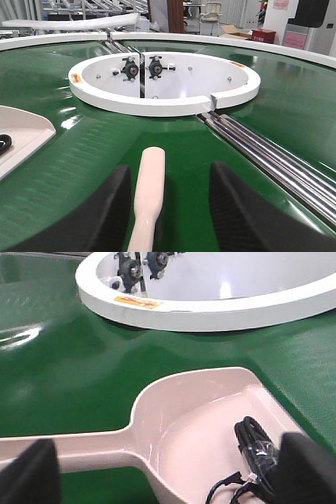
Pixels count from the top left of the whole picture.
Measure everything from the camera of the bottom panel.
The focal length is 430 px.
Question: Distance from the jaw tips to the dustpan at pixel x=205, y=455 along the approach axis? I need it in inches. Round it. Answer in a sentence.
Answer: Along the tool axis, the dustpan at pixel x=205, y=455 sits beyond the tool tip by 9 in.

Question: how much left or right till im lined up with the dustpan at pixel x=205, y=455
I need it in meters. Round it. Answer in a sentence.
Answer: Compared with the fingertips, the dustpan at pixel x=205, y=455 sits off to the side by 0.04 m right.

